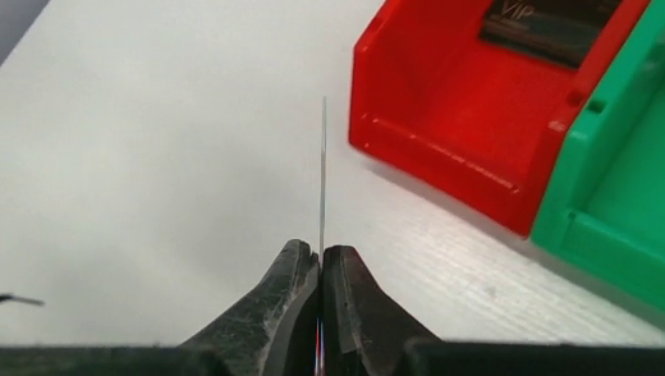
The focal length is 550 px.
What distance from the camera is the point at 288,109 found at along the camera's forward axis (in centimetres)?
40.0

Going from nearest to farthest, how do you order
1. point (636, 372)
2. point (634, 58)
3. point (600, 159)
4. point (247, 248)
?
point (636, 372) < point (634, 58) < point (600, 159) < point (247, 248)

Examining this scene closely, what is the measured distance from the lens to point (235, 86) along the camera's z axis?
429 millimetres

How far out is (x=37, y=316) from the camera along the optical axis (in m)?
0.425

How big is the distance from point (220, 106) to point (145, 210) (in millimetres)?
98

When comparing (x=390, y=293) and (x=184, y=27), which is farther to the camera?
(x=184, y=27)

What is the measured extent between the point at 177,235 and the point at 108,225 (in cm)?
7.0

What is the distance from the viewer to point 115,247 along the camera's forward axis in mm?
418

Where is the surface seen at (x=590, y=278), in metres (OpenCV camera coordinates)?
(0.133, 0.046, 0.284)

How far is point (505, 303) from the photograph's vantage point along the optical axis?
0.969 ft

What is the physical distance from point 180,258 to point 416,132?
194 millimetres

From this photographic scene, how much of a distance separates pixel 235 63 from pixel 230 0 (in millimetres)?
67

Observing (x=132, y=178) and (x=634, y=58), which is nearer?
(x=634, y=58)

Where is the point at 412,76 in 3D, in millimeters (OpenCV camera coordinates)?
(48, -67, 332)

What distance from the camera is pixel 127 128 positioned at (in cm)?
46.0

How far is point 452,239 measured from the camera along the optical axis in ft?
1.047

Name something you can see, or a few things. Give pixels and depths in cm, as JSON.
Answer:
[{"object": "black card", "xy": [554, 9], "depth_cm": 33.1}]

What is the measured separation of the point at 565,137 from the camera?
0.775 ft
